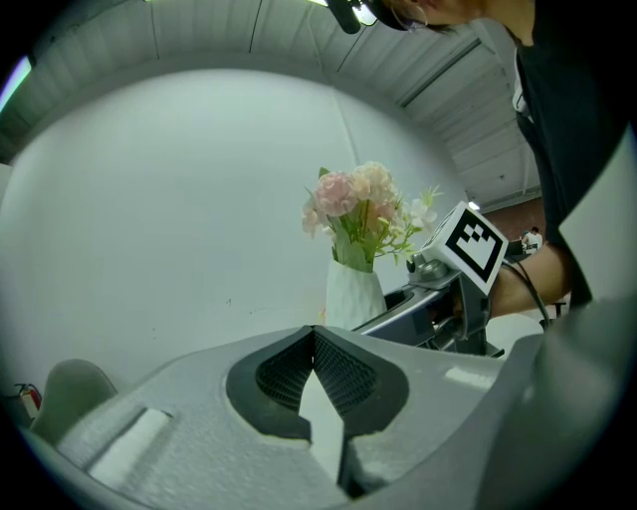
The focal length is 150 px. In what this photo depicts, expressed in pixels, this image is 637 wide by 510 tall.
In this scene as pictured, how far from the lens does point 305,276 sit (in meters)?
0.466

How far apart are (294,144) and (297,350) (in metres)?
0.669

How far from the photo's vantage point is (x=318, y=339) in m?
0.096

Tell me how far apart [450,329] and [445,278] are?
5.3cm

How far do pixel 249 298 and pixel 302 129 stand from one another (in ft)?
2.302

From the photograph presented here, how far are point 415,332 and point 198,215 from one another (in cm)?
53.4

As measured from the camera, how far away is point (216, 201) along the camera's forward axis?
1.285 ft

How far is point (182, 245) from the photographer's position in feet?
1.113

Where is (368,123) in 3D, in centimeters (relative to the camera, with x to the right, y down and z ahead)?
(32.8, -84.5, 76.3)

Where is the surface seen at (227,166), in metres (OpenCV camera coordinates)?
(-0.301, -0.289, 0.415)

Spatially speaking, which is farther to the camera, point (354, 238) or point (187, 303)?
point (187, 303)

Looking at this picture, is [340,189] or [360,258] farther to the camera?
[360,258]

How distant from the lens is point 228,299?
0.372 metres

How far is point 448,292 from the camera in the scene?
0.104 metres

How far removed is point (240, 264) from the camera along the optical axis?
398mm

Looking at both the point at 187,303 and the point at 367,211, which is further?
the point at 187,303

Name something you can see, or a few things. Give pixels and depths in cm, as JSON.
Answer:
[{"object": "vase", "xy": [353, 294], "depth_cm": 14.2}]

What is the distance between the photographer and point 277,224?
45.6cm
